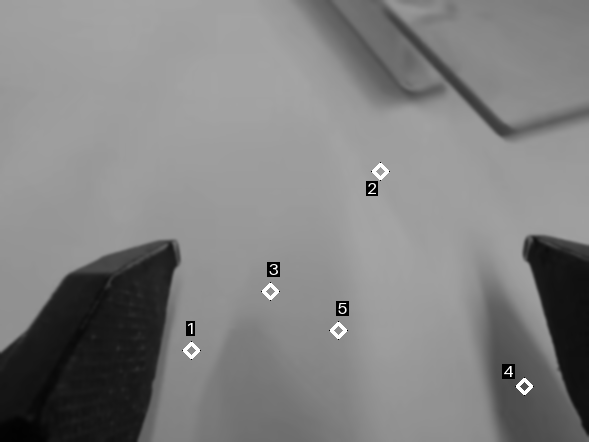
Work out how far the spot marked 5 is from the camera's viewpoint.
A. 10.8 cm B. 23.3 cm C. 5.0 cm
A. 10.8 cm
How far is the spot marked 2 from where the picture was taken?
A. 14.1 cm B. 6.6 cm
A. 14.1 cm
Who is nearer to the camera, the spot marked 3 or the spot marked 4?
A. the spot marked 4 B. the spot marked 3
A. the spot marked 4
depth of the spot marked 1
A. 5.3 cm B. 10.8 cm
B. 10.8 cm
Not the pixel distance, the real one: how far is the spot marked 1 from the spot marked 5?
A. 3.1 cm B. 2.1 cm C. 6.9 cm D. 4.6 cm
A. 3.1 cm
